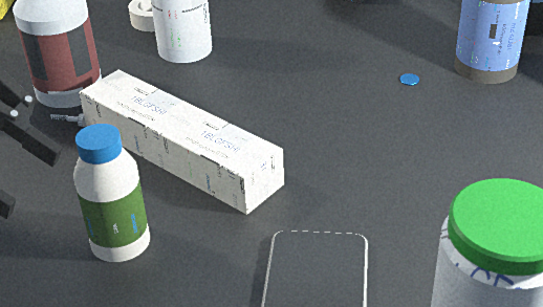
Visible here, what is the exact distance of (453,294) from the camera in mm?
450

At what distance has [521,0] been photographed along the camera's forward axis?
2.364ft

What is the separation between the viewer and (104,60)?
2.724 feet

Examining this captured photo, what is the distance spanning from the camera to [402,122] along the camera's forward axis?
728mm

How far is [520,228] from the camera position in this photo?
0.429 metres

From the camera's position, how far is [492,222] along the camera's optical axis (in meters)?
0.434

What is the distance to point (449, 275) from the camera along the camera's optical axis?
44.7cm

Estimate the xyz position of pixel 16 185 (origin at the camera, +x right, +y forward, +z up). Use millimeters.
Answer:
(-214, 677, -27)

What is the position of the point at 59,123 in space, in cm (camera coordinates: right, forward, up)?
(-19.6, 74.6, 2.8)

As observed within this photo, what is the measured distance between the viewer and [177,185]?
2.196ft

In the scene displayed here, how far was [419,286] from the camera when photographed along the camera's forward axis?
57.1 cm
